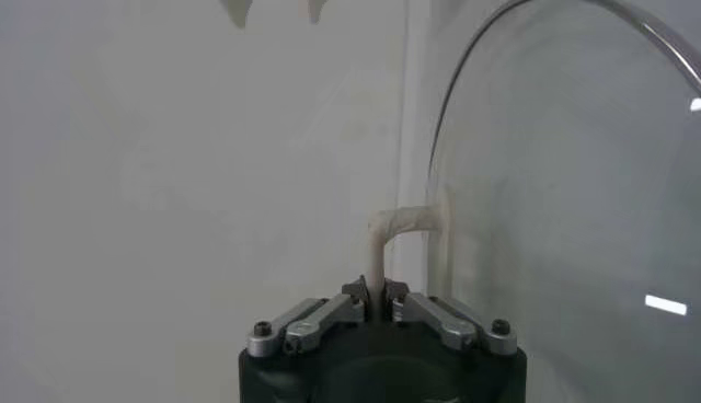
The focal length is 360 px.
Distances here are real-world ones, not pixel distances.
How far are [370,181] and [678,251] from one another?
0.456 metres

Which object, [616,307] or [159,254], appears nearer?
[616,307]

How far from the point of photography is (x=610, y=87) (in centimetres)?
14.7

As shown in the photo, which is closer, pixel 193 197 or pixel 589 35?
pixel 589 35

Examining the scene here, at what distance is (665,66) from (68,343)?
0.682 m

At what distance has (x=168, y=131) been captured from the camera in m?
0.518

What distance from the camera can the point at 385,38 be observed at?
556 mm

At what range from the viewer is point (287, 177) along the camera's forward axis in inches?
21.74

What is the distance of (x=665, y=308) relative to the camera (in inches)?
4.69

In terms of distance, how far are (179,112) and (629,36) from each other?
52.7cm

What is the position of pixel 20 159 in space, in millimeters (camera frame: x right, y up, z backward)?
(-454, 60, -487)

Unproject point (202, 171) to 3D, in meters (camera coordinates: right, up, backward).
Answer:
(-0.222, 0.047, -0.530)

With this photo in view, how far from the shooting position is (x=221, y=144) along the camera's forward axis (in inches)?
20.95

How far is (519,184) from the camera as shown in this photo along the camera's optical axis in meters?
0.210

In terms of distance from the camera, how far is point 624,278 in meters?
0.134

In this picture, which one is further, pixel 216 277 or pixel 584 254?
pixel 216 277

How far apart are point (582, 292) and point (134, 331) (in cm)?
57.2

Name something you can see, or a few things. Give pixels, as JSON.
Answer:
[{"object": "handle", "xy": [395, 226]}]
